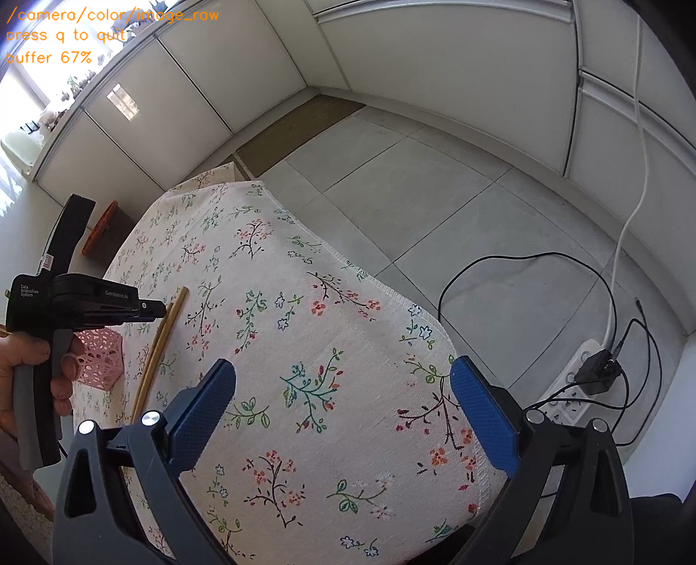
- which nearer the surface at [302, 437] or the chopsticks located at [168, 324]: The surface at [302, 437]
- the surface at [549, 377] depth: 11.5in
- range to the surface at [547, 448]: 1.8in
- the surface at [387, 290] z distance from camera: 8.0in
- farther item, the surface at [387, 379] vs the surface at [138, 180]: The surface at [138, 180]
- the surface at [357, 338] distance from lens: 6.3in
